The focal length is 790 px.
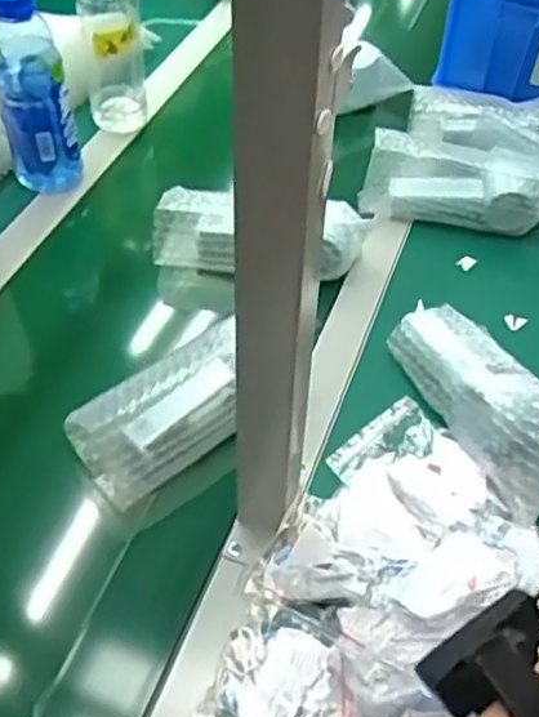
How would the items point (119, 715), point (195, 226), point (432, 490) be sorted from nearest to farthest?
point (432, 490), point (195, 226), point (119, 715)

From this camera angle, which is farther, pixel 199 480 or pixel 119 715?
pixel 119 715

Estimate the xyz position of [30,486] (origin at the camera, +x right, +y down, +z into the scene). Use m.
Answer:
(-0.309, 0.166, 1.050)

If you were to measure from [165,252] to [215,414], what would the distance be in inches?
8.60

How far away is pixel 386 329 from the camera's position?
2.600 feet

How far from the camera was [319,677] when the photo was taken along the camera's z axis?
0.528 metres

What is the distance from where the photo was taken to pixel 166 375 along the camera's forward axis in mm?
615

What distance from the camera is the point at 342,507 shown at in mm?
605

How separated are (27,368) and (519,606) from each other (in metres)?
0.603

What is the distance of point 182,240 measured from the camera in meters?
0.775

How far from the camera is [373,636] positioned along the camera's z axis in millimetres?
530

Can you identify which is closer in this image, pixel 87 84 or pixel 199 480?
pixel 199 480

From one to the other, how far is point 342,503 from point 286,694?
14.4 centimetres

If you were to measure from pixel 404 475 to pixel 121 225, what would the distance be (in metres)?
0.594

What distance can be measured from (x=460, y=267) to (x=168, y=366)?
1.120 ft

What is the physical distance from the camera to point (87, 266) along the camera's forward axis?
1.031 meters

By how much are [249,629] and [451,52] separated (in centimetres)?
74.0

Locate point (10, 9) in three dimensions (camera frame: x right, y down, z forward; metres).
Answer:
(-0.238, -0.321, 0.729)

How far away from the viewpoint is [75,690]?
46.48 inches

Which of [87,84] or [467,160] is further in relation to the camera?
[87,84]

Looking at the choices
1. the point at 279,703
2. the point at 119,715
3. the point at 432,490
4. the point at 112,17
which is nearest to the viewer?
the point at 279,703

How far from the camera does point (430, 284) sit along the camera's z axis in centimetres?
78.7

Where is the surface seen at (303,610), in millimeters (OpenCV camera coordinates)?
(24, 176, 559)
